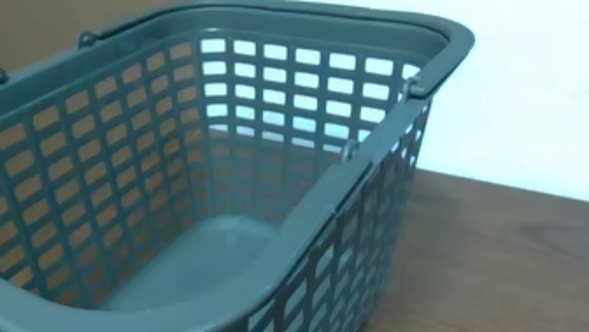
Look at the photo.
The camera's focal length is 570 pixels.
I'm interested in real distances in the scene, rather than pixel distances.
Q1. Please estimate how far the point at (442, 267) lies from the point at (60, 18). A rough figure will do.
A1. Approximately 508 mm

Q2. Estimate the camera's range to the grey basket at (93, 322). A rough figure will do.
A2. Approximately 187 mm

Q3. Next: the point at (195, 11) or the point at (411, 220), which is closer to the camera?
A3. The point at (195, 11)

